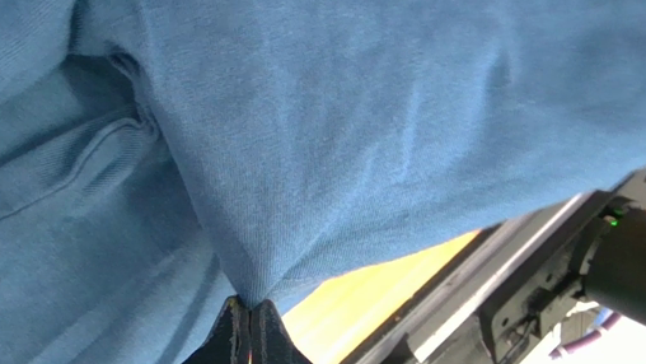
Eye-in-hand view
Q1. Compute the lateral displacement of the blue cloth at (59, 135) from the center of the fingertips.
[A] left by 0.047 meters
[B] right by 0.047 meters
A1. A

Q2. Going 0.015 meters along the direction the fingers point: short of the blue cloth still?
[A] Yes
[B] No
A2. A

